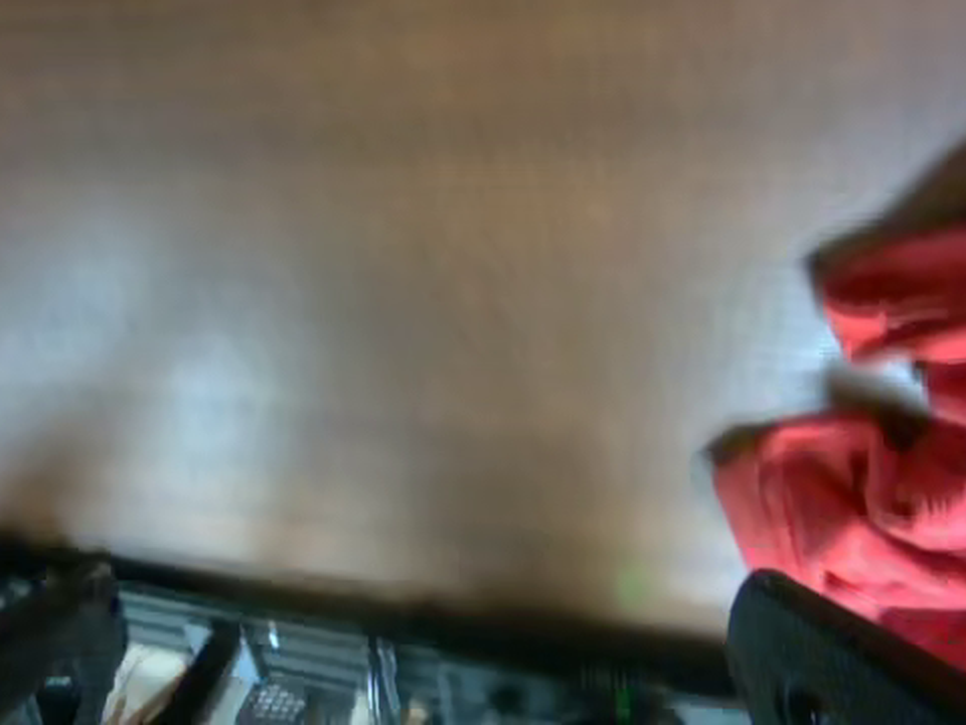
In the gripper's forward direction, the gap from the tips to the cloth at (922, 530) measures 11 centimetres.
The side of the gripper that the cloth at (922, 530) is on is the right.
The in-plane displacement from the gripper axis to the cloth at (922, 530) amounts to 17 centimetres right and 7 centimetres down.
